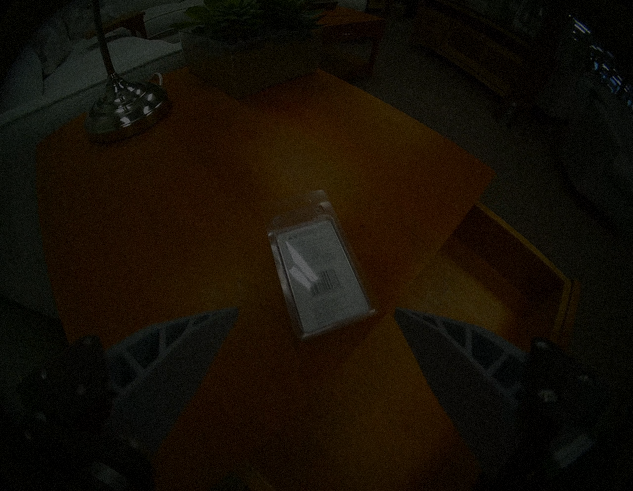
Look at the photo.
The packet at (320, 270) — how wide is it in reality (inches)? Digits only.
2.9
